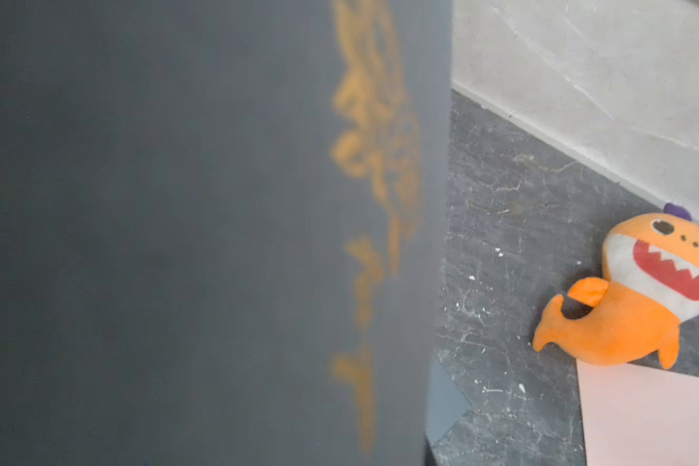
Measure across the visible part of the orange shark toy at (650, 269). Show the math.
Real size ~ 20.5 cm
Edges: (592, 363), (687, 212)
Size in the image = sqrt((687 - 592)**2 + (363 - 212)**2) = 178 px
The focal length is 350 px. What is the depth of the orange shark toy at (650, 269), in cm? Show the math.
Depth = focal length * real size / size in the image = 350 * 20.5 / 178 = 40.3 cm
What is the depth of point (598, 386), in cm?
39.0
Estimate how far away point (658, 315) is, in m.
0.363
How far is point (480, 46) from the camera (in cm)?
53.2
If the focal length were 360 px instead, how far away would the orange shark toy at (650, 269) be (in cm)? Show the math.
Depth = focal length * real size / size in the image = 360 * 20.5 / 178 = 41.5 cm
